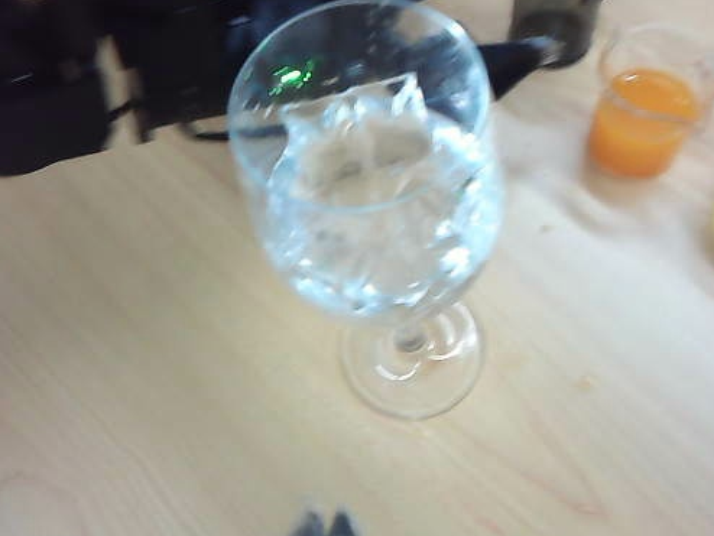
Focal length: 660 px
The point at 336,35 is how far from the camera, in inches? Approximately 7.3 inches.
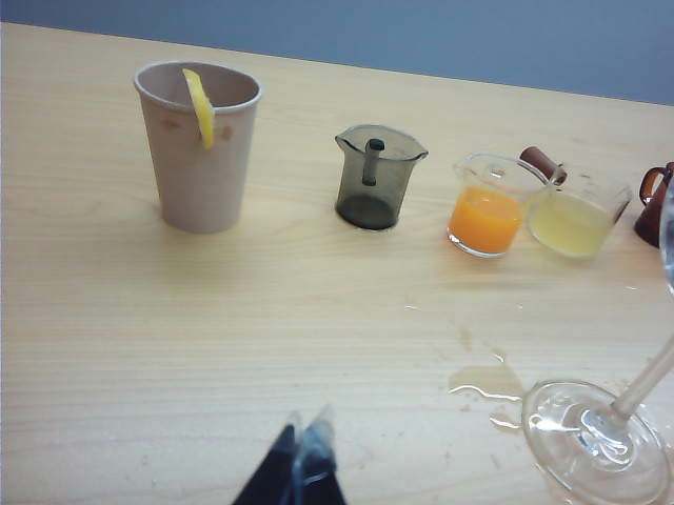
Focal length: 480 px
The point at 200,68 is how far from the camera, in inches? Approximately 12.4 inches.
